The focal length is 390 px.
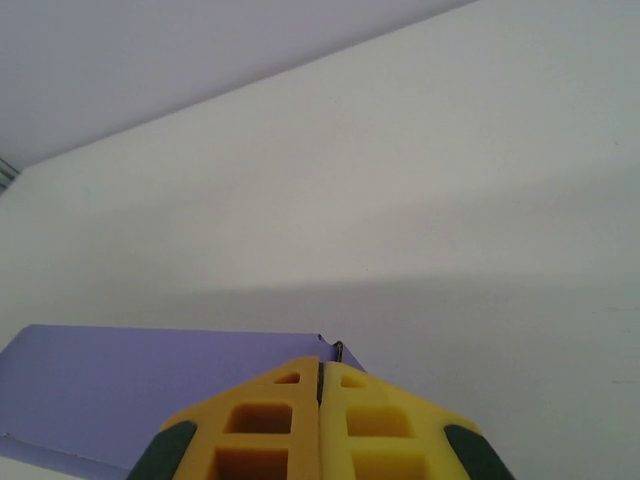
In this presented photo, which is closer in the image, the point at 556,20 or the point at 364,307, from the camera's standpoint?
the point at 364,307

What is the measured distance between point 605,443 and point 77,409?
185mm

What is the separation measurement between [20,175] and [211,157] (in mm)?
447

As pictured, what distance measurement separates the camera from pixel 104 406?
11.9 cm

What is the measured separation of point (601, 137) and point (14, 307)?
50.4cm

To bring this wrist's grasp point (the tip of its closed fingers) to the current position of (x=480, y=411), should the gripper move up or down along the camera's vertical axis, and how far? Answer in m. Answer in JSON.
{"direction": "down", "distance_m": 0.038}

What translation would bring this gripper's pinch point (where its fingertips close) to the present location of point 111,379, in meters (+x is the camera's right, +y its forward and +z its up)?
(-0.069, 0.031, -0.010)

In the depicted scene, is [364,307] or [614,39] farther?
[614,39]

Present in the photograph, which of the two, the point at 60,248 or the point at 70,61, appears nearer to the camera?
the point at 60,248

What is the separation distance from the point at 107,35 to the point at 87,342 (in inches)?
18.55

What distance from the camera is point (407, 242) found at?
0.237m

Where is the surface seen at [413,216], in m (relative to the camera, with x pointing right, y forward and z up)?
(0.058, 0.247, 0.014)

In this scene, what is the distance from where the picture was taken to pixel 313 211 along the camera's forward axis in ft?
0.945

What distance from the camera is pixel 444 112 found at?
0.298 m

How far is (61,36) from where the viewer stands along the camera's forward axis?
0.477 m

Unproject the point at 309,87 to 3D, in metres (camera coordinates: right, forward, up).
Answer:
(-0.013, 0.411, 0.160)

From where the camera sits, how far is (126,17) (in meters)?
0.451

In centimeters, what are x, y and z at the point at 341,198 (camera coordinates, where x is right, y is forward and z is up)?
(1.4, 28.5, 3.0)

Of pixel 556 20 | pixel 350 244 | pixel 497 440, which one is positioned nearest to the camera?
pixel 497 440

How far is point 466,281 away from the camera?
0.676 feet

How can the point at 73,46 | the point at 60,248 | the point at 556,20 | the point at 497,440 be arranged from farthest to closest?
the point at 73,46, the point at 60,248, the point at 556,20, the point at 497,440

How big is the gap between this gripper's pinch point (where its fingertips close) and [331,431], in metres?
0.030

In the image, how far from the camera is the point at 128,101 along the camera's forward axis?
54.7 centimetres

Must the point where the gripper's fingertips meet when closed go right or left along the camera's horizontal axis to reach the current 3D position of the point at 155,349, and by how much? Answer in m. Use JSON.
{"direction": "left", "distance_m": 0.056}

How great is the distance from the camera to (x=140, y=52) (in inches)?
19.13

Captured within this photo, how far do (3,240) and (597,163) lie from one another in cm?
62.5

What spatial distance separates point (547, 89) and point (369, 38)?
0.794ft
